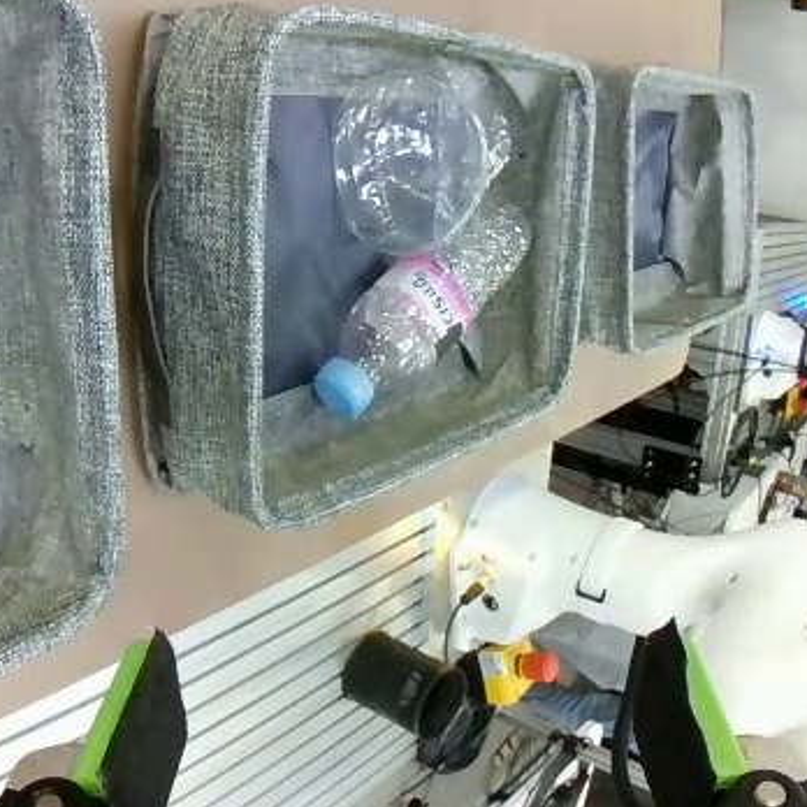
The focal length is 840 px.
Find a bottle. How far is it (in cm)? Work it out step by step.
Location: (418, 307)
Edges: (385, 274), (456, 338)
Size in the image = √((456 − 385)² + (338 − 274)²) = 96 px
Real size ≈ 5.3 cm
Distance from the camera = focal length × real size ÷ size in the image = 840 × 5.3 ÷ 96 = 46.4 cm
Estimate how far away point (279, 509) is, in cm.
37.3
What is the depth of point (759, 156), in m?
2.997
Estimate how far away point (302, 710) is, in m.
0.798
